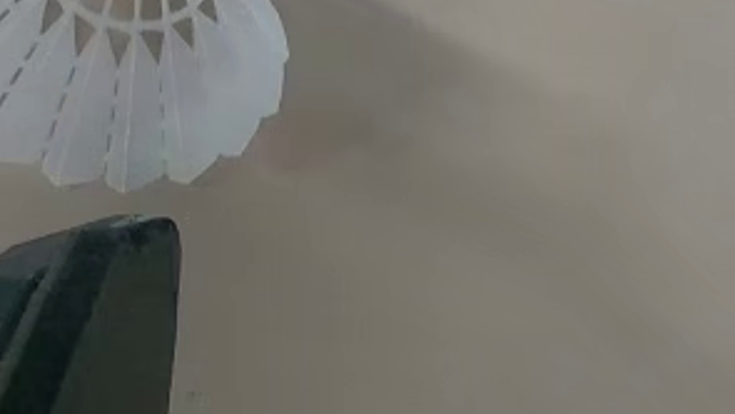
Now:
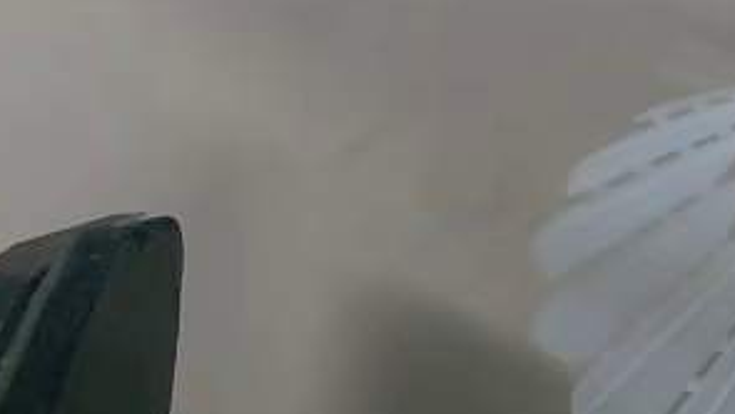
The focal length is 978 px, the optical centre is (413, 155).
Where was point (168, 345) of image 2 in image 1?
on the gripper
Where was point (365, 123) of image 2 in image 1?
out of view
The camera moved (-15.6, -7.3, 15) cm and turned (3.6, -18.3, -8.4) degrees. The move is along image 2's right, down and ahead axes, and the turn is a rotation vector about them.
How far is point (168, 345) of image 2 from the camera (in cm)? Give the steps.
Same point in image 1: it moves with the camera, so can't triangulate
Depth ≈ 8.7 cm
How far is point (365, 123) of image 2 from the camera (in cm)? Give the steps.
Same point in image 1: out of view, so can't triangulate
Depth ≈ 13.4 cm
